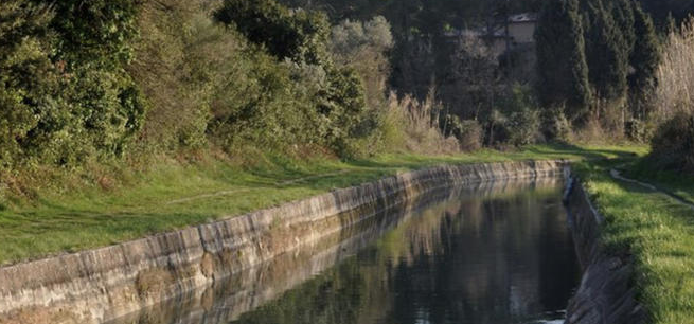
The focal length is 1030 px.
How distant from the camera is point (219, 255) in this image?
996 inches

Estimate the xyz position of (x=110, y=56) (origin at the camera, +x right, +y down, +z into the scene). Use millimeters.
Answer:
(-5689, -2539, 24856)

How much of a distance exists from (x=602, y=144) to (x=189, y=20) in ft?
169

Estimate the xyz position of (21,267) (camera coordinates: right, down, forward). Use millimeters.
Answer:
(-5415, 1755, 17252)

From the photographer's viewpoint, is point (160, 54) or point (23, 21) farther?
point (160, 54)

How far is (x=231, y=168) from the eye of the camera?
3844cm

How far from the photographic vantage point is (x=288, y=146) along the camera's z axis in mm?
45469

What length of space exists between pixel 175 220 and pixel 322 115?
2423 centimetres

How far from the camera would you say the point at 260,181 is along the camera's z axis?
37.7 m

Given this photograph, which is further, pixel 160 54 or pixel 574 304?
pixel 160 54

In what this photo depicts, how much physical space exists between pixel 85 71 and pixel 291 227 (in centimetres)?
903

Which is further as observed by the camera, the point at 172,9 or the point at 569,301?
the point at 172,9

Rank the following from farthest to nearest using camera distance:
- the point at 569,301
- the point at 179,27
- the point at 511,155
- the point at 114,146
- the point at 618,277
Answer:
the point at 511,155 > the point at 179,27 > the point at 114,146 > the point at 569,301 > the point at 618,277

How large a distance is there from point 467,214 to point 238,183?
1012cm

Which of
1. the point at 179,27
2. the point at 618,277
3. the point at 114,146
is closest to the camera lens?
the point at 618,277

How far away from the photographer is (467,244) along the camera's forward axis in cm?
3221

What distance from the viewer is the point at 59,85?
2317cm

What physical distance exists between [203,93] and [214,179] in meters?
3.11

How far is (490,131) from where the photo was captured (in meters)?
74.1

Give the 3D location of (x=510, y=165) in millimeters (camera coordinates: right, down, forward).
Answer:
(10046, 229, 63322)

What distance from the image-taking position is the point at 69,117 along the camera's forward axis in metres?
23.6

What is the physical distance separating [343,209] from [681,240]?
19.2 m

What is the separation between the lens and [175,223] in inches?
957
